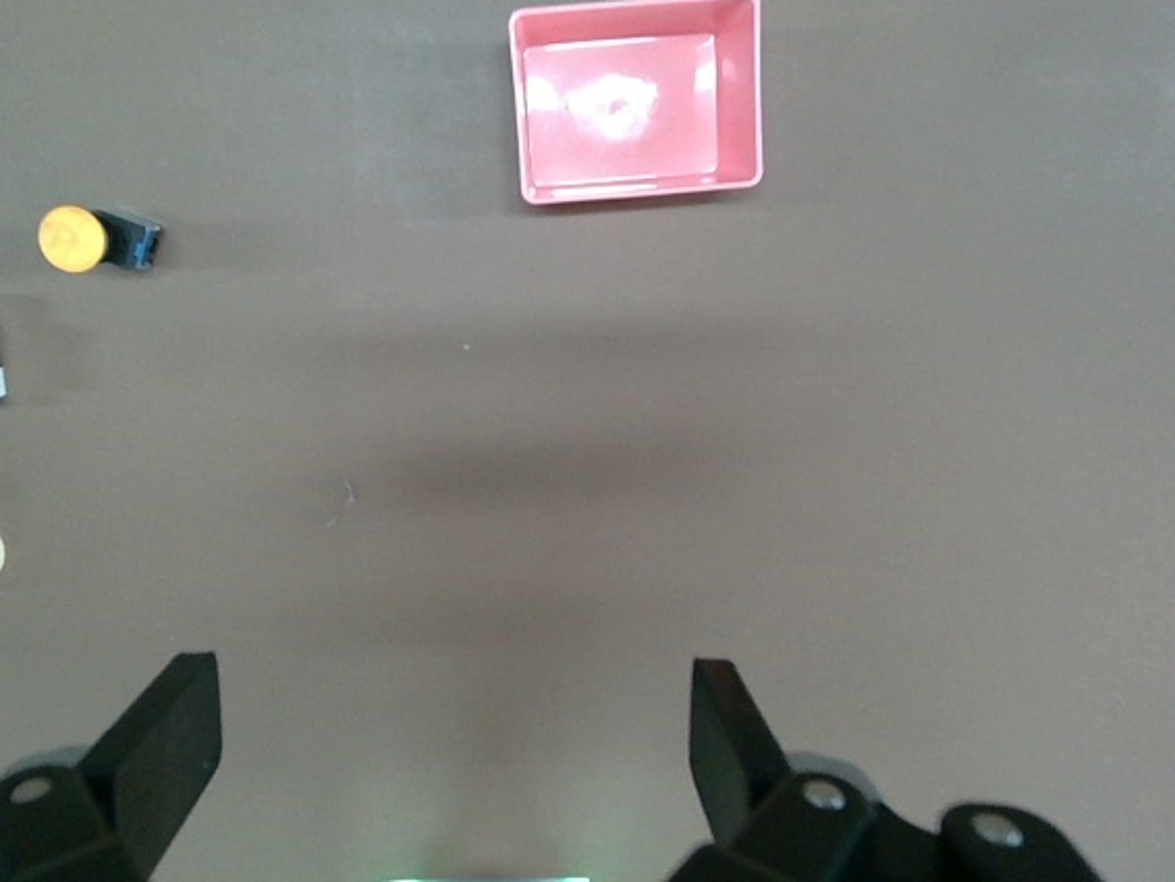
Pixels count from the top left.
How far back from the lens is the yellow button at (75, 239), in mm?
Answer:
approximately 472 mm
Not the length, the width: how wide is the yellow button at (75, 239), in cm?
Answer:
approximately 4.1 cm
